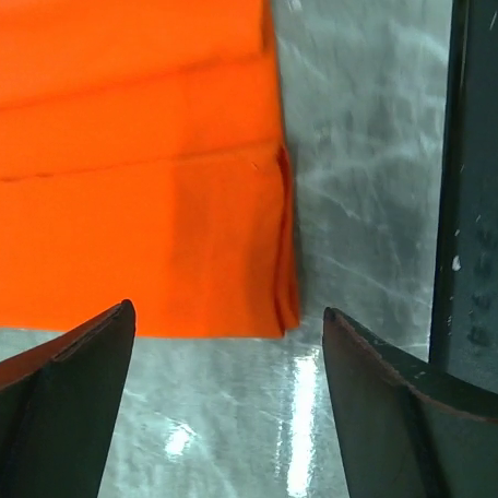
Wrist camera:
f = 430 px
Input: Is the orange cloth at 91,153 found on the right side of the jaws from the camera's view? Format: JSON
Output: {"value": false}
